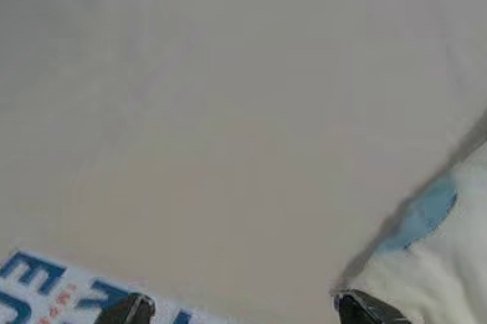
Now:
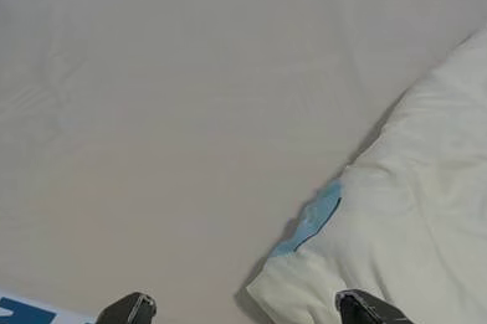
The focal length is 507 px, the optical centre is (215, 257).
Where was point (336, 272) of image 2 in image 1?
[452, 273]
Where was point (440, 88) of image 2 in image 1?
out of view
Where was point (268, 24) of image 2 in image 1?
[363, 14]
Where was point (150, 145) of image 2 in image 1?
[243, 134]
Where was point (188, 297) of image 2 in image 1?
[284, 290]
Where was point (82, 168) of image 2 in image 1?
[174, 154]
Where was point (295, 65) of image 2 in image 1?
[391, 57]
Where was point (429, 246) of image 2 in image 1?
out of view
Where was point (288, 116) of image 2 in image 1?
[386, 109]
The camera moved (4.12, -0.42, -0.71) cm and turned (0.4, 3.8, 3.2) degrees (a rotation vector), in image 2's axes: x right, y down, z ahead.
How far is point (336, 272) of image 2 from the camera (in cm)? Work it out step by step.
Same point in image 1: (452, 273)
Lens distortion: small
Corrected for the turn = (452, 273) rotated by (-0.4, -3.8, -3.2) degrees = (413, 264)
Shift in x = 413 − 336 = 77 px
Pixels from centre = 413 − 215 = 198 px
Depth = (focal length × move right − pixels from centre × move ahead) ÷ shift = (507 × 4.12 − 198 × (-0.71)) ÷ 77 = (2088.84 − (-140.58)) ÷ 77 = 2229.42 ÷ 77 = 29.0 cm
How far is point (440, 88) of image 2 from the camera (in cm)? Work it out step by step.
Same point in image 1: out of view, so can't triangulate
Depth by eye ≈ 38.0 cm
